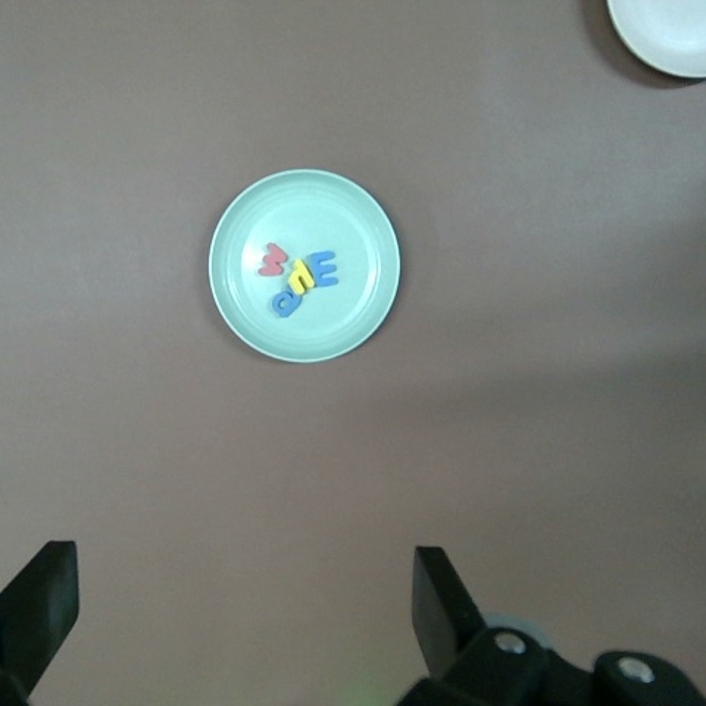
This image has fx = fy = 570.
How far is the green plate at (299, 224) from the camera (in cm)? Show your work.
True size ≈ 20.1 cm
Opposite edges: (304, 169), (304, 362)
Size in the image = 362 - 169 = 193 px
Depth = focal length × true size / size in the image = 570 × 20.1 / 193 = 59.4 cm
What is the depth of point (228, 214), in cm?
59.1
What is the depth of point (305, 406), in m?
0.644
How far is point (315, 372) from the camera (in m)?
0.638
